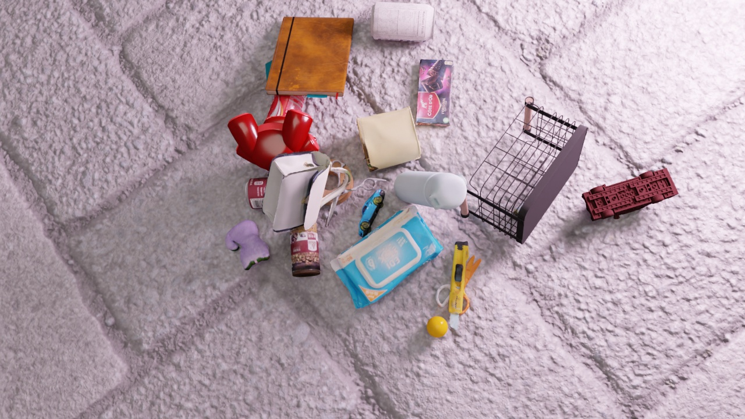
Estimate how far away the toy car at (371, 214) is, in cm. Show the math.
Endpoints: (381, 189), (358, 235)
Real span ≈ 10.3 cm
Span in the image = √((381 − 358)² + (235 − 189)²) = 51 px
Focal length ≈ 530 px
Depth = focal length × real span / span in the image = 530 × 10.3 / 51 = 107.0 cm
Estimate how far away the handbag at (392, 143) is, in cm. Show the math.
Endpoints: (362, 145), (416, 133)
Real span ≈ 11.5 cm
Span in the image = √((416 − 362)² + (145 − 133)²) = 55 px
Depth = focal length × real span / span in the image = 530 × 11.5 / 55 = 110.8 cm
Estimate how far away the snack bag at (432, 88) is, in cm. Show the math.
Endpoints: (436, 59), (432, 125)
Real span ≈ 14.1 cm
Span in the image = √((436 − 432)² + (125 − 59)²) = 66 px
Depth = focal length × real span / span in the image = 530 × 14.1 / 66 = 113.2 cm
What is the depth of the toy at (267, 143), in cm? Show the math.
Endpoints: (234, 139), (315, 139)
Real span ≈ 15.9 cm
Span in the image = 315 − 234 = 81 px
Depth = focal length × real span / span in the image = 530 × 15.9 / 81 = 104.0 cm
